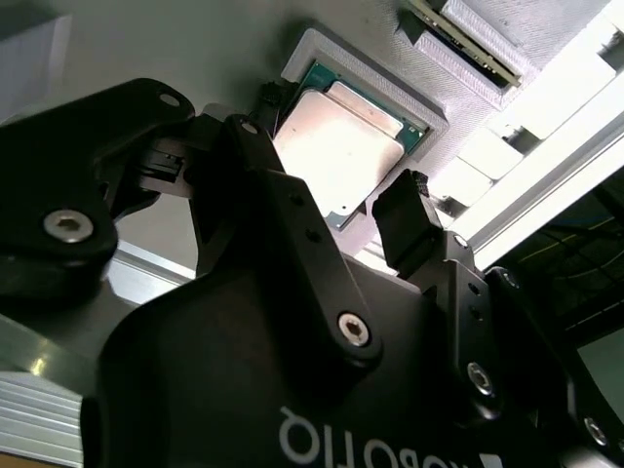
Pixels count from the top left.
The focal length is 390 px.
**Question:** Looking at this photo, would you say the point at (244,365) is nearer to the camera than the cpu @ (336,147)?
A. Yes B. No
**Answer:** A

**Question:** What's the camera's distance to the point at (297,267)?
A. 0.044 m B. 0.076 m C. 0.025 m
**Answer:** B

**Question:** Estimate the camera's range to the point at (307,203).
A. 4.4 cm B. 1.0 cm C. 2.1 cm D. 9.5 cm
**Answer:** D

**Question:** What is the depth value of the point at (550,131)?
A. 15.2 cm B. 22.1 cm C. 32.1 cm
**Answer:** A

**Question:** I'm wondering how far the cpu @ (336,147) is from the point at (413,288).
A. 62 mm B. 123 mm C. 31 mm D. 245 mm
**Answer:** A

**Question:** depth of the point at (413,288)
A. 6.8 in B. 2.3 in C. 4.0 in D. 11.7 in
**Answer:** C

